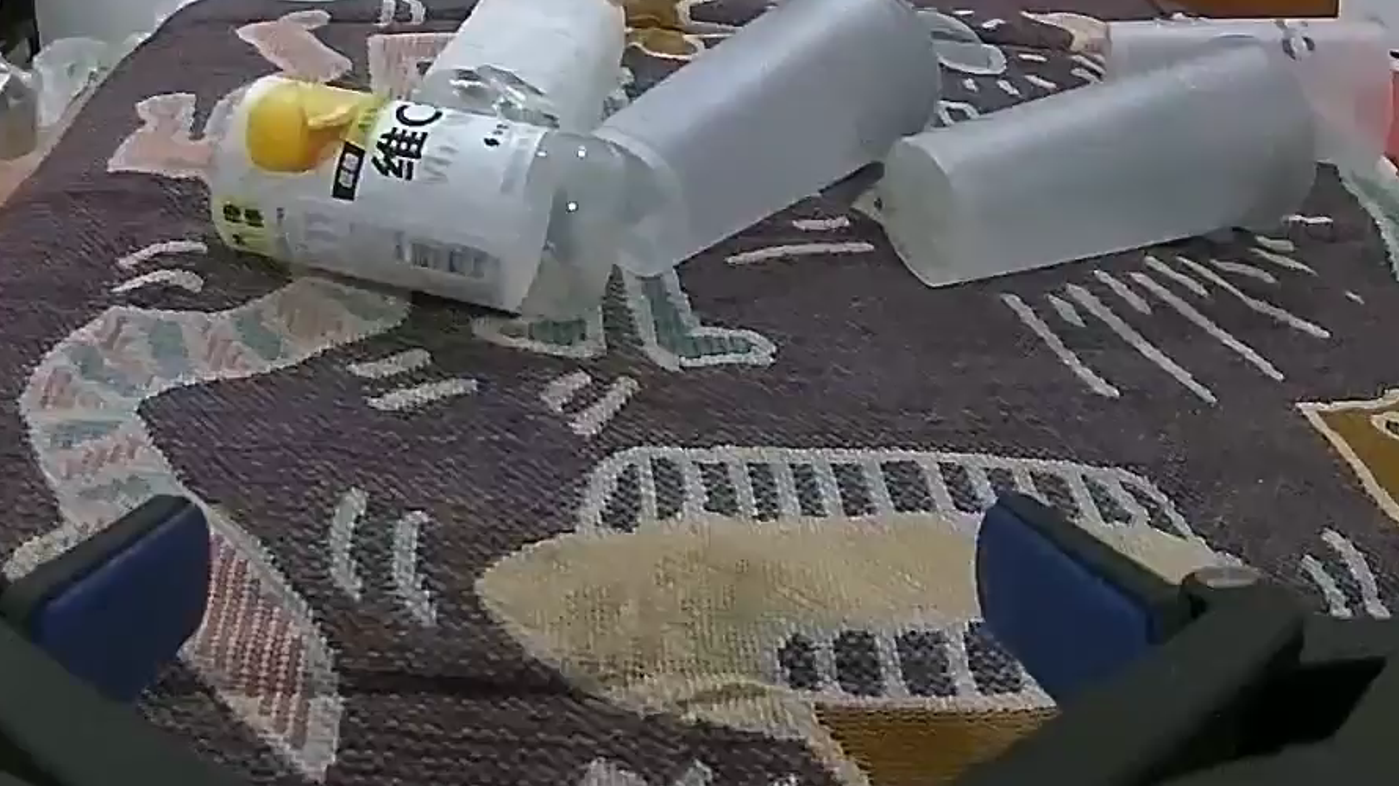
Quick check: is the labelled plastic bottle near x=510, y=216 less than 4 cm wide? No
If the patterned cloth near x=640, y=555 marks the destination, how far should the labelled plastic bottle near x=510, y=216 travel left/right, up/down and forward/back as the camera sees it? 3.8 cm right, 8.9 cm down, 6.0 cm back
